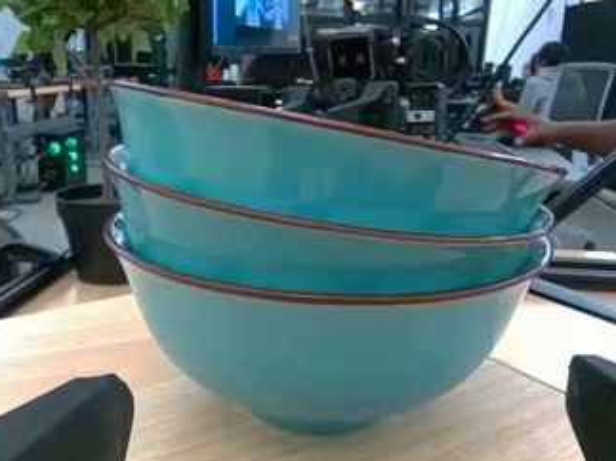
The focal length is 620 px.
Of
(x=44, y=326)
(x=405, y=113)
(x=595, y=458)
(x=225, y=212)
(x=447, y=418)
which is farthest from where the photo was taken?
(x=405, y=113)

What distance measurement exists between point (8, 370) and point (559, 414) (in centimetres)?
18.7

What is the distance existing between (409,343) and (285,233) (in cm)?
3.8

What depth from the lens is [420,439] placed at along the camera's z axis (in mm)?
172

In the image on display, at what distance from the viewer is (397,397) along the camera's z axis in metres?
0.143

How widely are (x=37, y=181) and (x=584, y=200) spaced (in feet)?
15.966

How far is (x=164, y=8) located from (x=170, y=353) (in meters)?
0.575

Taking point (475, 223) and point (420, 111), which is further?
point (420, 111)

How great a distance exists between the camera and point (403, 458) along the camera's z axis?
163 millimetres

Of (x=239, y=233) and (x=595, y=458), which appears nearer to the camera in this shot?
(x=595, y=458)

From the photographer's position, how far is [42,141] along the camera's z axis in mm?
4893

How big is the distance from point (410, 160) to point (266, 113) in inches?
1.09

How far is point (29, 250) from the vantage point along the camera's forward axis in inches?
27.61

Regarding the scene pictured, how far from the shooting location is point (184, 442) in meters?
0.169

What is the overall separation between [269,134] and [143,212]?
37 millimetres

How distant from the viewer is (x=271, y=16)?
1.434m

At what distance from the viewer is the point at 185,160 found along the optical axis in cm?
12.2

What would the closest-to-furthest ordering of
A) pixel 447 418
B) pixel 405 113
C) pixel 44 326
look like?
pixel 447 418
pixel 44 326
pixel 405 113

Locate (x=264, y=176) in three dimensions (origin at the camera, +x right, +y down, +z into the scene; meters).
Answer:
(-0.008, -0.010, 0.116)

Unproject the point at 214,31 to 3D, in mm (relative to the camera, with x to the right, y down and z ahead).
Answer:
(-166, -348, 1104)

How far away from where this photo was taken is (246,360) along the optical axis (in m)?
0.135

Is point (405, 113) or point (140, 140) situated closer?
point (140, 140)

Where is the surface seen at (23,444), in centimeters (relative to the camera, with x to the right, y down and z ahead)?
(-3.4, 2.6, 7.1)
